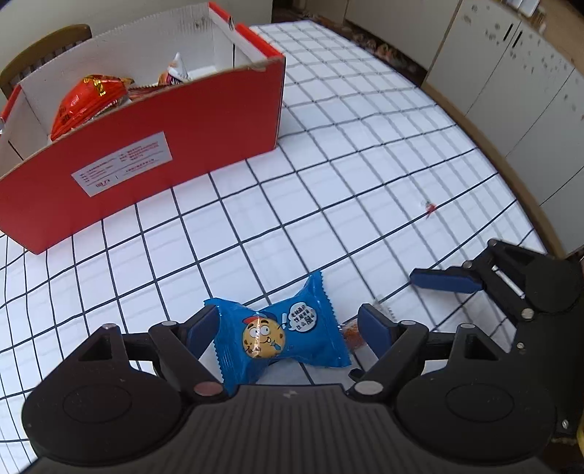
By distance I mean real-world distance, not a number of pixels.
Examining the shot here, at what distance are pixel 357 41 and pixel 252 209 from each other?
235.0 cm

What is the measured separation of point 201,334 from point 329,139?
9.14 inches

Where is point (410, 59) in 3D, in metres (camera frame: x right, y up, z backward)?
(0.953, 1.433, -1.618)

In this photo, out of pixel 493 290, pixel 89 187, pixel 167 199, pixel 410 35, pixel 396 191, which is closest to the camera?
pixel 493 290

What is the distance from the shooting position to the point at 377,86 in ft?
1.089

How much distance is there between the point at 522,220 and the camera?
259 millimetres

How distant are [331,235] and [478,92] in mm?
1815

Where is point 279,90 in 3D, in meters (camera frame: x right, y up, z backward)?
(-0.006, 0.119, -0.189)

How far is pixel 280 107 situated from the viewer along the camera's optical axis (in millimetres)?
208

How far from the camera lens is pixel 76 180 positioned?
0.508ft

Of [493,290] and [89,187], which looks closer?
[493,290]

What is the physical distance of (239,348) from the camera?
0.147m

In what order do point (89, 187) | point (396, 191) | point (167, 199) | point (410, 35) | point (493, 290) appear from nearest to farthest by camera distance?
point (493, 290) → point (89, 187) → point (167, 199) → point (396, 191) → point (410, 35)

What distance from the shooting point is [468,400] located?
0.045 m

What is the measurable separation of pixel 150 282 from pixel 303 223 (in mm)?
132

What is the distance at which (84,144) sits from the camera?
0.135 m

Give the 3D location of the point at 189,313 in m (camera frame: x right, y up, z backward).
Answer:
(-0.072, -0.052, -0.186)

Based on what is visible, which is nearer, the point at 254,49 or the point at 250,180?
the point at 254,49

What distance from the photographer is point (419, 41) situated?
4.502 feet

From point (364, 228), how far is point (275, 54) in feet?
0.524

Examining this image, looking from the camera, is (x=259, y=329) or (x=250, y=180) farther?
(x=250, y=180)

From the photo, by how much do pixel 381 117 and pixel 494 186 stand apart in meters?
0.176

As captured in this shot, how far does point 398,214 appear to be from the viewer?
0.239 metres
